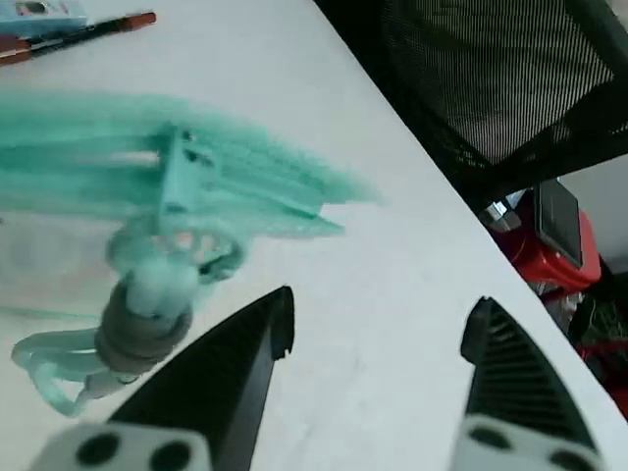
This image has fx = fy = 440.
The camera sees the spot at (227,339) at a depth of 10.6cm.
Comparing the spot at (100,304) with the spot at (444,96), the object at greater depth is the spot at (444,96).
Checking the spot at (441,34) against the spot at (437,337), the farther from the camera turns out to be the spot at (441,34).
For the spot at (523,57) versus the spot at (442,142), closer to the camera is the spot at (523,57).
